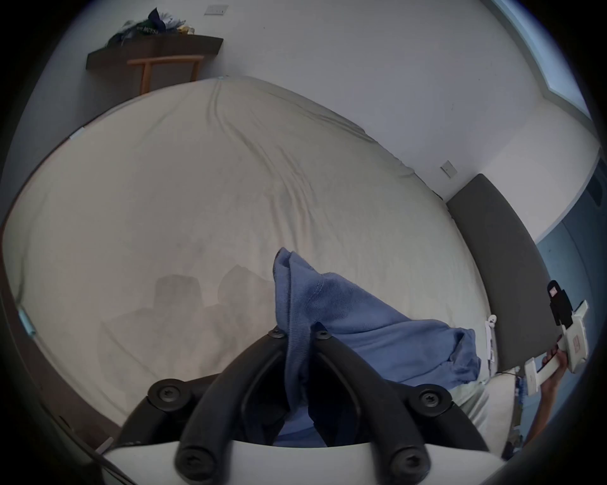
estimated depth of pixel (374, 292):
12.3 in.
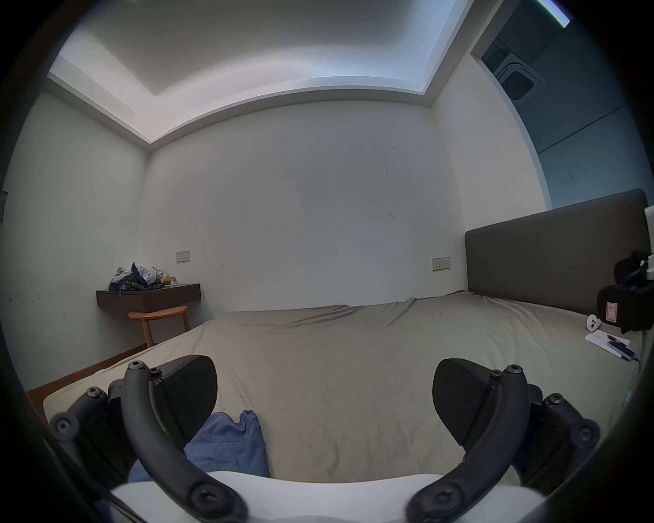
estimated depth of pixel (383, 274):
55.3 in.
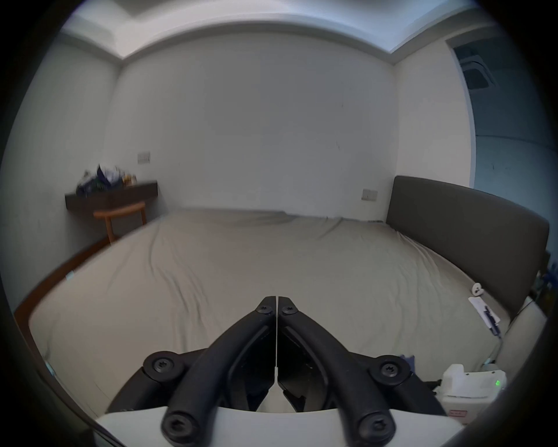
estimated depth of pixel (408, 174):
46.8 in.
